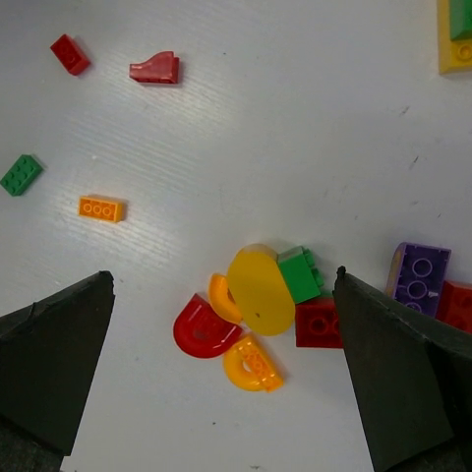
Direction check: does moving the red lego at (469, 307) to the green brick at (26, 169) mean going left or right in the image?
left

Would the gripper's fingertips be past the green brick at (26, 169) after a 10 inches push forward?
yes

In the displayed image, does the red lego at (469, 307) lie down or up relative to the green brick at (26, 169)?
down

